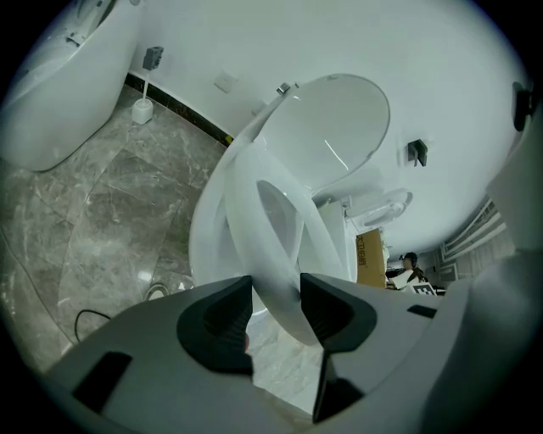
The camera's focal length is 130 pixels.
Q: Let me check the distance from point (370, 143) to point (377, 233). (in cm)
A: They're about 126.0 centimeters apart.
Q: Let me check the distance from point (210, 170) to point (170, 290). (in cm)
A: They're about 63.4 centimeters apart.
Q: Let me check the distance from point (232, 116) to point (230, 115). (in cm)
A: They're about 1.1 centimeters apart.
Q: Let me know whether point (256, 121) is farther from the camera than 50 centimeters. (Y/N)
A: N
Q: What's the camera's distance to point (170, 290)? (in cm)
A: Maybe 39.8 centimeters.
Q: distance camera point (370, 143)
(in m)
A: Looks like 0.339 meters.
